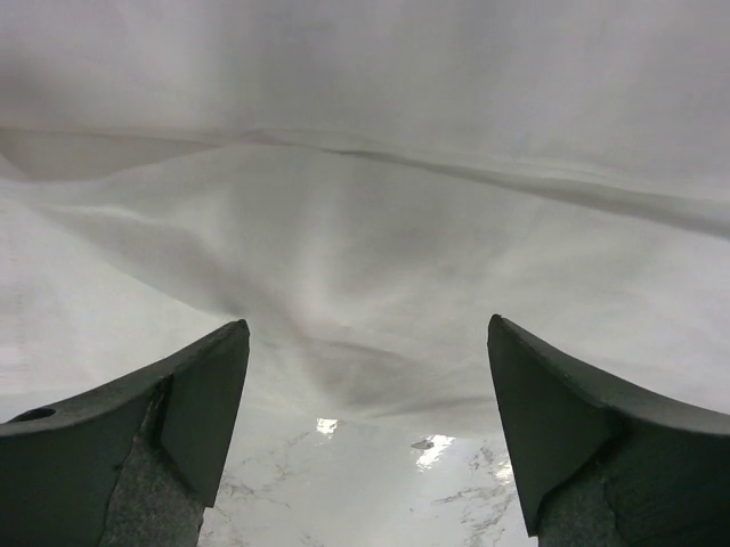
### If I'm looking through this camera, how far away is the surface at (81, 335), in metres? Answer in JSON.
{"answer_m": 0.177}

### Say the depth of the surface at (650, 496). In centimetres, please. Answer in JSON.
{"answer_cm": 6.3}

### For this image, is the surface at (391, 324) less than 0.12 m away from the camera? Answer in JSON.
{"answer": false}

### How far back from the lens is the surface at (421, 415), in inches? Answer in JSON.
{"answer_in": 8.3}

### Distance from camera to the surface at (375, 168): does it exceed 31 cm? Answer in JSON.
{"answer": false}

